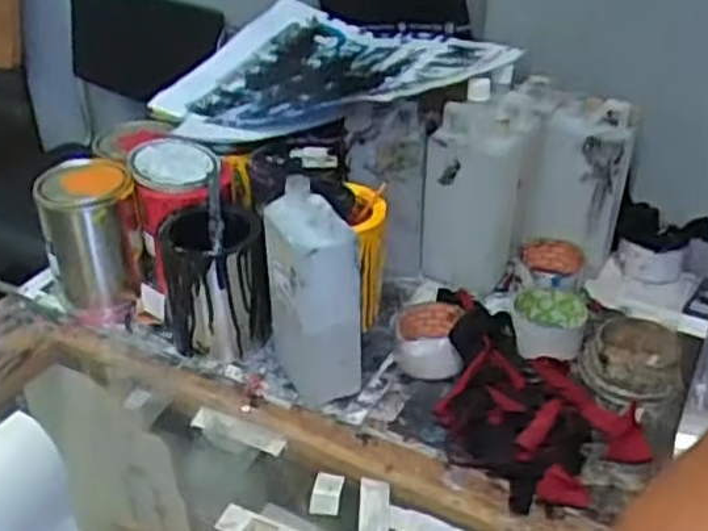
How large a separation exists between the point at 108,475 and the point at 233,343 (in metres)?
0.275

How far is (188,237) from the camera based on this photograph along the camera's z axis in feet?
2.923

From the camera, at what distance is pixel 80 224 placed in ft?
2.893

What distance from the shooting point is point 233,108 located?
1027 mm

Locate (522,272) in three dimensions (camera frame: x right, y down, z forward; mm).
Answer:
(198, 8, 966)

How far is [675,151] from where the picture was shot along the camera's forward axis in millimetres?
1159

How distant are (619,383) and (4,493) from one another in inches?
24.42

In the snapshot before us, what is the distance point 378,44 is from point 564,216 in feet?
1.109

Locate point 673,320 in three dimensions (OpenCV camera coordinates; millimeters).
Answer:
(370, 63, 950)

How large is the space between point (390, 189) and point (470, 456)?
1.061ft

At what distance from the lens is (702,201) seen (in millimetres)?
1233

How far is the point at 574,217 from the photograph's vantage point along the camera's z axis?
1037mm

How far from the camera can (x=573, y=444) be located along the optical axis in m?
0.769

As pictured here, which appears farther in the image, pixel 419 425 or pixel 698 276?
pixel 698 276

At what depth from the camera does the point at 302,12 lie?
1119 mm

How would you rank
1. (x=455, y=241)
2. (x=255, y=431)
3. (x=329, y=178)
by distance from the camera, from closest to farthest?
1. (x=255, y=431)
2. (x=329, y=178)
3. (x=455, y=241)

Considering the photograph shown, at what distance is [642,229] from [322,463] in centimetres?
52.4

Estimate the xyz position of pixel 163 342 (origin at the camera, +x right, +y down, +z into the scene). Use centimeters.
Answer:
(-20.6, 8.3, 88.6)

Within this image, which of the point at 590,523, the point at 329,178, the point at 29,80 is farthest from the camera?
the point at 29,80

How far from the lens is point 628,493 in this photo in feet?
2.410

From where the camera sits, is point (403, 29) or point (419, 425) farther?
point (403, 29)

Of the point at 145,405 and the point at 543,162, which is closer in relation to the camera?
the point at 145,405

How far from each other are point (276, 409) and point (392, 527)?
0.182 metres
